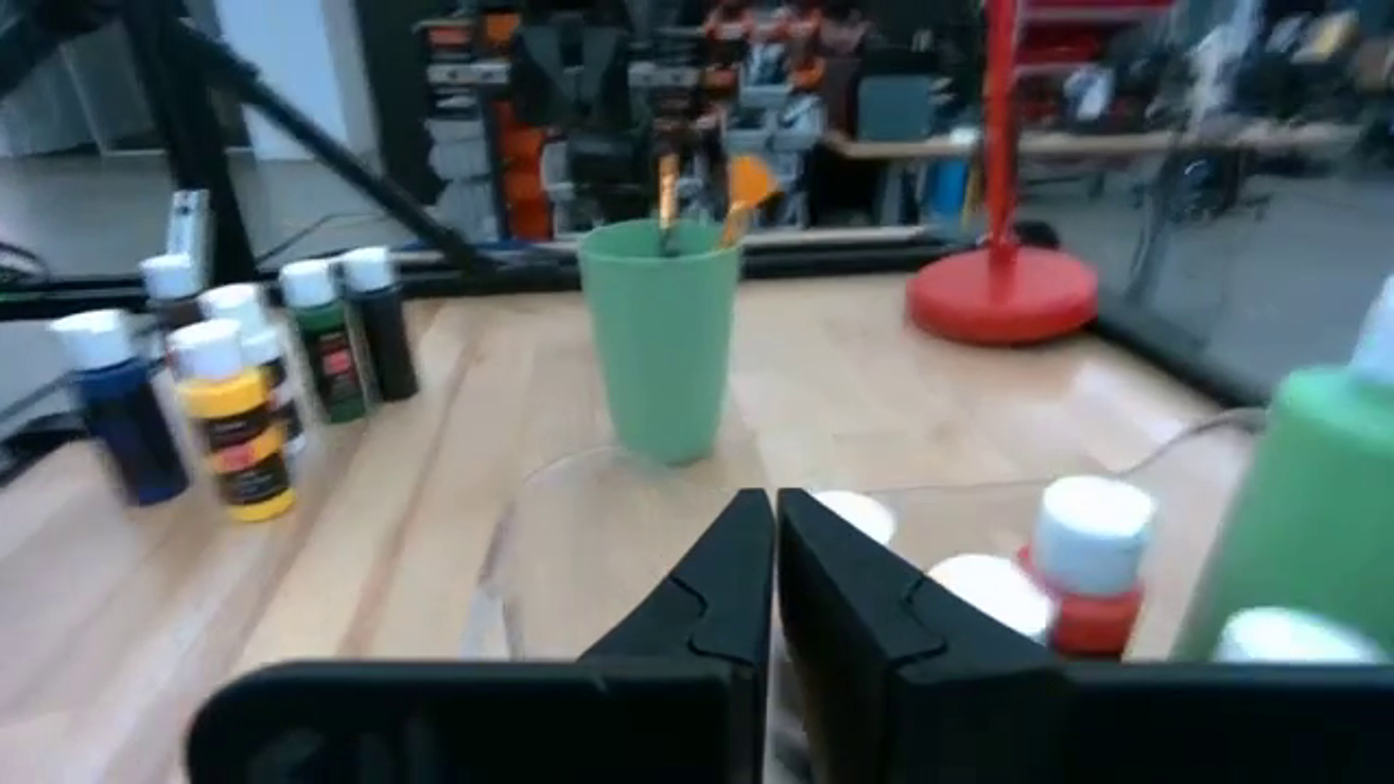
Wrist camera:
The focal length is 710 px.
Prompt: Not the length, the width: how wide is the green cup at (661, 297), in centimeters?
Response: ~7.0 centimeters

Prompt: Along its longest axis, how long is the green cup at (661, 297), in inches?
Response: ~5.1 inches

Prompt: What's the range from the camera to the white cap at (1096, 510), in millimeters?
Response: ~188 millimeters

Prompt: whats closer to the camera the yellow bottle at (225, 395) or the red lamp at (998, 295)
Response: the yellow bottle

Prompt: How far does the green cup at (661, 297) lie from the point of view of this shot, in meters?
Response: ~0.346 meters

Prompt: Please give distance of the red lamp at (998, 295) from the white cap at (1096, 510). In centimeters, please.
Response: ~39.7 centimeters

